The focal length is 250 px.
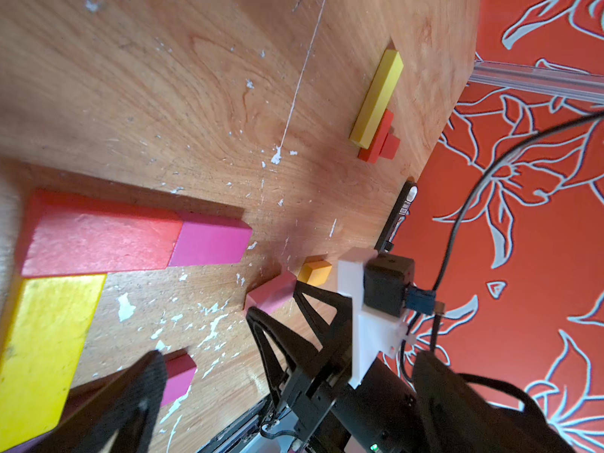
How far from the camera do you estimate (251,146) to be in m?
0.173

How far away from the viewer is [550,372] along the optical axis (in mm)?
587

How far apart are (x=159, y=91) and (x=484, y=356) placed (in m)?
0.809

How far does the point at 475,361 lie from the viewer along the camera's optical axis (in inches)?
25.66

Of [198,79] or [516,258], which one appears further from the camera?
[516,258]

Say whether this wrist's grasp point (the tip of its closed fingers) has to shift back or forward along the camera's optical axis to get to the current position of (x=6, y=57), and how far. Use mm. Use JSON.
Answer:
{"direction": "back", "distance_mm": 22}

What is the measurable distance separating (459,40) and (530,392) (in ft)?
2.298

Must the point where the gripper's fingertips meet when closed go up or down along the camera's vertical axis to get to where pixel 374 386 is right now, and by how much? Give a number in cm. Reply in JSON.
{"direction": "down", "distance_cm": 7.9}

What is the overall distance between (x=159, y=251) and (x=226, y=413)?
29.6cm

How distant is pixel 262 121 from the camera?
17.2 cm

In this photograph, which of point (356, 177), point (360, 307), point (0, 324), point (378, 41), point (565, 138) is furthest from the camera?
point (565, 138)

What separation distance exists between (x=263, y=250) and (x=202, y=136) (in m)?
0.124

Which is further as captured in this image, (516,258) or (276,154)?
(516,258)

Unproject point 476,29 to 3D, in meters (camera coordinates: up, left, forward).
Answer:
(0.341, -0.319, 0.477)

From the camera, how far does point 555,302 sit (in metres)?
0.584

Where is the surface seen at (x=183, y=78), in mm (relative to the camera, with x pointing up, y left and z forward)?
(68, 59, 120)

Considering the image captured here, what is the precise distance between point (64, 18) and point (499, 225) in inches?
30.91

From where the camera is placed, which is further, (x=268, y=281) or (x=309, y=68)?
(x=268, y=281)

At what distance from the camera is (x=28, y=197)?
0.306 ft

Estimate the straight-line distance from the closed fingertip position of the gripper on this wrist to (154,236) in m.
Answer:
0.088

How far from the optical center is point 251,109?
6.27 inches

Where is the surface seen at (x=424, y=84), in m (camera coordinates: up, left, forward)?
(0.202, -0.184, 0.390)

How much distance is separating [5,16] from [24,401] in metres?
0.147

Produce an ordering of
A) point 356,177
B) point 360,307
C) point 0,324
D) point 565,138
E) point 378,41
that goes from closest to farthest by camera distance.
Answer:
1. point 0,324
2. point 360,307
3. point 378,41
4. point 356,177
5. point 565,138

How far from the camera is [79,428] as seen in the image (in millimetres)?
60

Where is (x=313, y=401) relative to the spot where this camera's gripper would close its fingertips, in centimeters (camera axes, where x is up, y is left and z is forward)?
(-7.8, -1.4, 10.4)

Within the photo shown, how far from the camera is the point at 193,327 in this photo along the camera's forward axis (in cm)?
20.6
